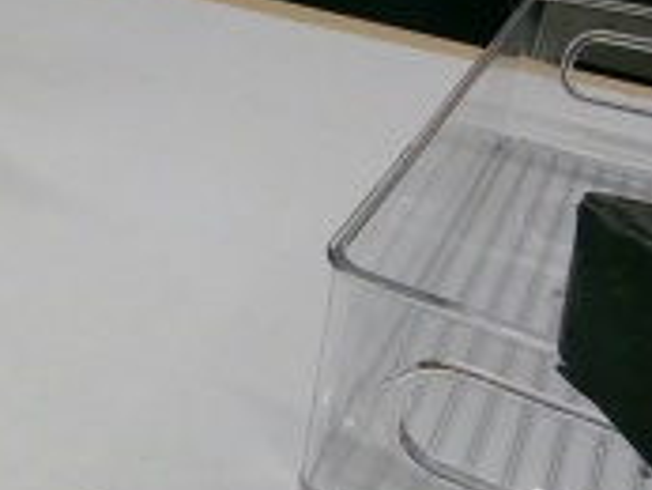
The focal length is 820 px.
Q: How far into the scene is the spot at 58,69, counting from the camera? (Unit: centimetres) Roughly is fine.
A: 43 cm
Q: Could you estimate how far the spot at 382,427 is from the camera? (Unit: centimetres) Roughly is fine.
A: 19 cm
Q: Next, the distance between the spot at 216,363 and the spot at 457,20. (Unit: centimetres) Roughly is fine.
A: 196 cm
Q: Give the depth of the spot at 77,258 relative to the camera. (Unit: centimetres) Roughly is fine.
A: 29 cm
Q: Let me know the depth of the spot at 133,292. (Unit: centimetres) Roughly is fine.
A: 28 cm
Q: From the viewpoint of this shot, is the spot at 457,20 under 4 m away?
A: yes
